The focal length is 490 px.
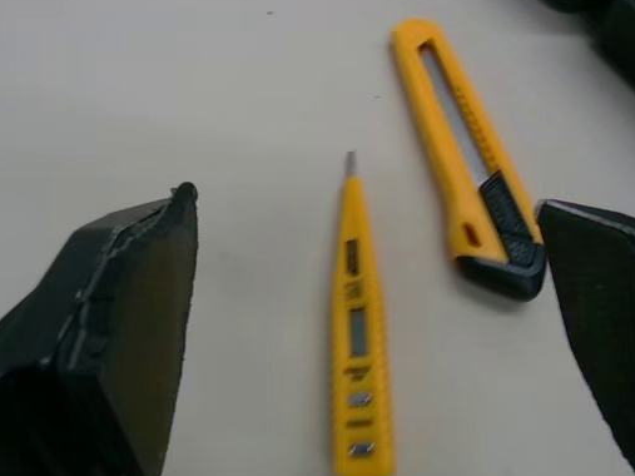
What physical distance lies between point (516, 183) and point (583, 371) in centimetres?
13.1

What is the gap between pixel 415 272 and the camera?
0.620 ft

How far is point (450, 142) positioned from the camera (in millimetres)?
211

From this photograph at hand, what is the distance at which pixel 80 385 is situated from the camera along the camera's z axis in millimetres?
55

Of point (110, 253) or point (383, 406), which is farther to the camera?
point (383, 406)

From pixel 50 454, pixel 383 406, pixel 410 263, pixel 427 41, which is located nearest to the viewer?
pixel 50 454

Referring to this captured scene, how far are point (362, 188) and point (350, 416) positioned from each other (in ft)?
0.324

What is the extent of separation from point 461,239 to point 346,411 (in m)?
0.078

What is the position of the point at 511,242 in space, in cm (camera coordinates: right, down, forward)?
(7.3, 0.2, 18.1)

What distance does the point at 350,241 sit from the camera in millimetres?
186

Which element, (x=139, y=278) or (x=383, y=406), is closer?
(x=139, y=278)

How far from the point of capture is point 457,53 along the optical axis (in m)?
0.256

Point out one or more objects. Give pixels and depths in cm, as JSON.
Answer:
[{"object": "tester pen", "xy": [357, 341], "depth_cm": 16.5}, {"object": "knife", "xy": [457, 152], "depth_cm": 20.9}]

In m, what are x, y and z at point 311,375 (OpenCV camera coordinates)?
(-0.002, 0.047, 0.167)

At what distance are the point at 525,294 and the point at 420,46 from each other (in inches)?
5.41

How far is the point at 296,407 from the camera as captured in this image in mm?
161

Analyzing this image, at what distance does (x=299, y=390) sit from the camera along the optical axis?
16.4 centimetres

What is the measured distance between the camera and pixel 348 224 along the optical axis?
190 millimetres
